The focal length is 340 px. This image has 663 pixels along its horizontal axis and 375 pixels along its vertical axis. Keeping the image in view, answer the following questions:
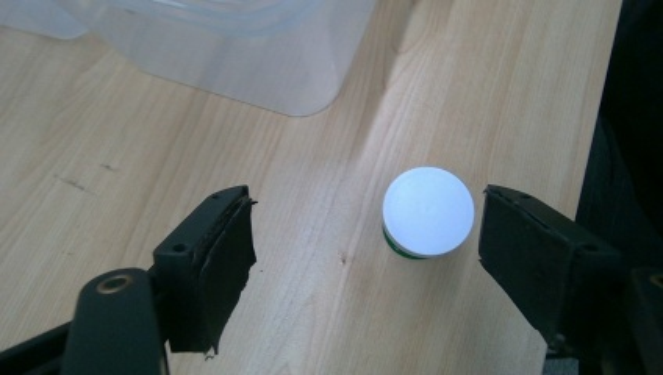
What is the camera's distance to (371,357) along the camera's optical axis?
18.9 centimetres

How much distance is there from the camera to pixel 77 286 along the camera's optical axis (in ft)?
0.734

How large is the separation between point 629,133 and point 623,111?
0.020m

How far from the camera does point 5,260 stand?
236 millimetres

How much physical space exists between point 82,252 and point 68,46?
0.570 ft

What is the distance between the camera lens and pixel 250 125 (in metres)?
0.235

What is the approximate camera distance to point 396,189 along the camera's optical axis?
0.156m

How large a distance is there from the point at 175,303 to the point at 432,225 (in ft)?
0.364

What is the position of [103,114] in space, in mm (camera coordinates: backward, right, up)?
(-254, -172, 55)

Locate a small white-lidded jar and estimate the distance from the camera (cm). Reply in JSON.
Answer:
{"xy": [427, 211], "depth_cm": 15.1}

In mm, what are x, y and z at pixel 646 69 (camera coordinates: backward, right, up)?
(-270, 252, 95)

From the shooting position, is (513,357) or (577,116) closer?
(513,357)

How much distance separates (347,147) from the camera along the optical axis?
0.724 feet

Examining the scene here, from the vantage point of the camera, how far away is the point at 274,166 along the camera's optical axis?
0.225 metres

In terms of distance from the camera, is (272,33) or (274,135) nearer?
(272,33)

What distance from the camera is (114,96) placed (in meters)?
0.257

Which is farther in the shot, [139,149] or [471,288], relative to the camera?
[139,149]

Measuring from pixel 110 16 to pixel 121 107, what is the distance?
8.4 cm
